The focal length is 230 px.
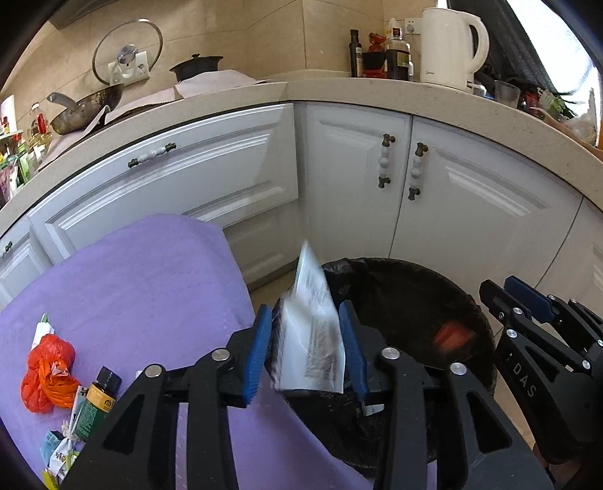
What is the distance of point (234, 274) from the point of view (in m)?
0.287

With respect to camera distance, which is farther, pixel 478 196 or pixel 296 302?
pixel 478 196

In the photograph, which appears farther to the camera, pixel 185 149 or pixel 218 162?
pixel 218 162

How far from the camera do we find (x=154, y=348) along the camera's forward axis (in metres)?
0.143

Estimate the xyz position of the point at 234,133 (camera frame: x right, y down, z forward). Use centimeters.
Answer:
(-17.4, -29.6, 49.9)

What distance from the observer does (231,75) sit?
58.0 cm

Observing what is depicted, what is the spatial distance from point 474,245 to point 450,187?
0.389 ft

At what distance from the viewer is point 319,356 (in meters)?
0.104

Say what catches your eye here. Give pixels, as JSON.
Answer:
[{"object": "upright clear packet", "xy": [315, 339]}]

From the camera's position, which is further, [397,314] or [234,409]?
[397,314]

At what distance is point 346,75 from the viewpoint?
66.8cm

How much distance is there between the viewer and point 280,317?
0.356ft

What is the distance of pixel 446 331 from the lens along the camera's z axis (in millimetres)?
271

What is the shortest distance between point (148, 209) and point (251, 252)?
1.360 feet

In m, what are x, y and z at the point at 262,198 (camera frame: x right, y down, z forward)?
(-0.125, -0.161, 0.660)

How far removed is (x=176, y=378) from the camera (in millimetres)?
62

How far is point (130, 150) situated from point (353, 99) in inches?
19.54

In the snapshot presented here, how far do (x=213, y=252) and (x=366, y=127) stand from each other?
15.82 inches
